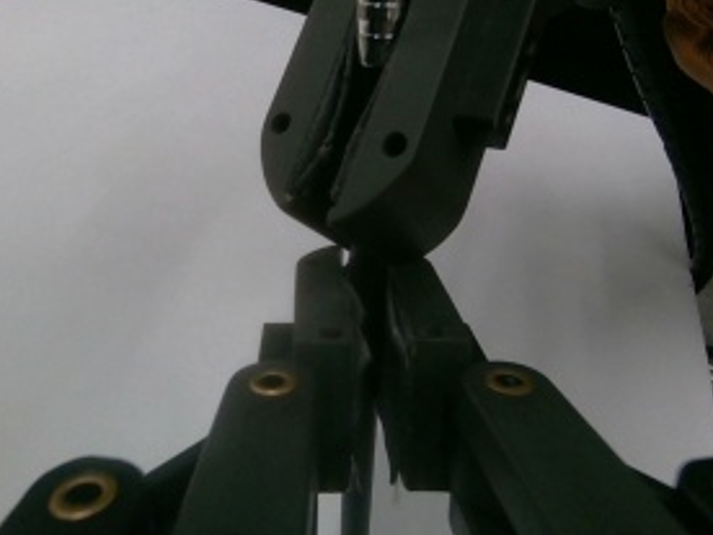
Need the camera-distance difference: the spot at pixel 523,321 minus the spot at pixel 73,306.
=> 5.1 centimeters
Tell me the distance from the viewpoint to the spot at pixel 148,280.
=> 22.0 centimeters
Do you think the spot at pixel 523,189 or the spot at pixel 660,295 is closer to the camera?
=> the spot at pixel 660,295
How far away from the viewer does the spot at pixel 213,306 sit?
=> 21.8 centimeters
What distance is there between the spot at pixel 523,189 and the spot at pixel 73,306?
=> 25.2 centimeters
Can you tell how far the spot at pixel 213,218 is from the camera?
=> 25.7 centimeters
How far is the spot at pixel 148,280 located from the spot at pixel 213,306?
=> 2.9 centimeters
